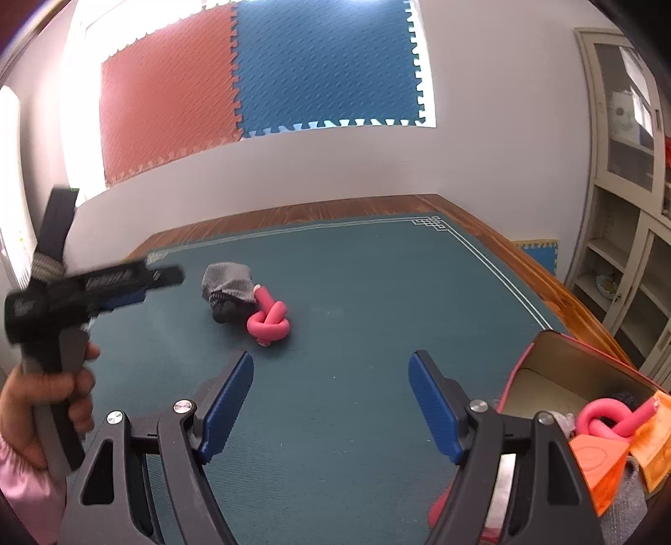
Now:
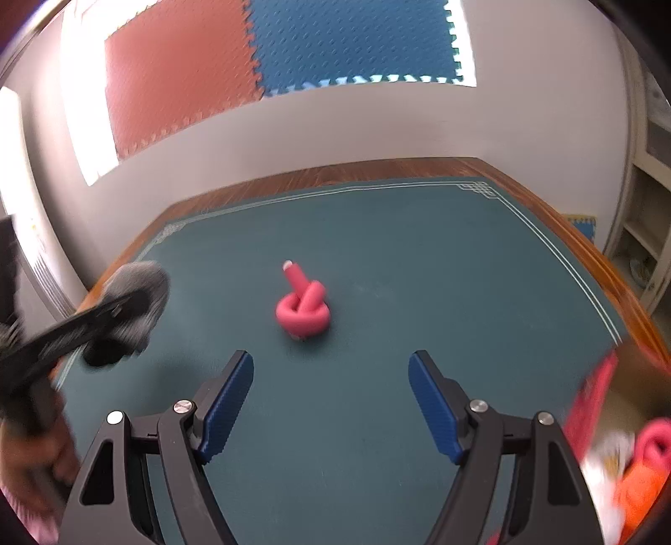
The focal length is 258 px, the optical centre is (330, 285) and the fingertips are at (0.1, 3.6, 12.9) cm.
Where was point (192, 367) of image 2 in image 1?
[173, 373]
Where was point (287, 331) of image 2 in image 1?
[256, 340]
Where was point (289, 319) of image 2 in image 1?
[258, 328]
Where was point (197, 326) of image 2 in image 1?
[178, 339]
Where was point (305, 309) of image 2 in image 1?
[271, 322]
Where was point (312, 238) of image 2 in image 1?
[279, 268]
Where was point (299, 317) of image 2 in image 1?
[266, 327]
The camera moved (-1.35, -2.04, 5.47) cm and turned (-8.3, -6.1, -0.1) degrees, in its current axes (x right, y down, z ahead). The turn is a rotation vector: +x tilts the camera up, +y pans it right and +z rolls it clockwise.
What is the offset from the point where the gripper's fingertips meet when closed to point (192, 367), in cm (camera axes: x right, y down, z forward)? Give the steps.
Same point in image 1: (173, 373)
Lens distortion: too large to triangulate
Depth by eye ~ 20.9 cm
Right of the camera ~ -13.0 cm
Down from the camera ~ 7.8 cm
Offset = (right, down, depth) - fingertips = (-13.0, 7.8, 20.9) - (0.1, 3.6, 12.9) = (-13.1, 4.2, 8.0) cm
Between the fingers? no
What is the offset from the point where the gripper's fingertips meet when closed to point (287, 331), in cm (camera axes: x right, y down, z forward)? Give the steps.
Same point in image 1: (256, 340)
Lens distortion: small
Without the rotation = (256, 340) rotated by (8.3, 6.1, 0.1) degrees = (286, 301)
Parallax in y = 301 - 331 = -30 px
Pixels from centre = 301 - 285 = 16 px
Depth = (focal length * move down - pixels from centre * move ahead) / parallax = (258 * (-2.04) - 16 * 5.47) / (-30) = (-526.32 - 87.52) / (-30) = -613.84 / (-30) = 20.5 cm
Right of the camera = (x - centre x) * depth / focal length = (287 - 330) * 20.5 / 258 = -3.4 cm
Down from the camera = (y - centre y) * depth / focal length = (331 - 285) * 20.5 / 258 = 3.7 cm
Offset = (right, down, depth) - fingertips = (-3.4, 3.7, 20.5) - (0.1, 3.6, 12.9) = (-3.5, 0.1, 7.6) cm
Between the fingers? no
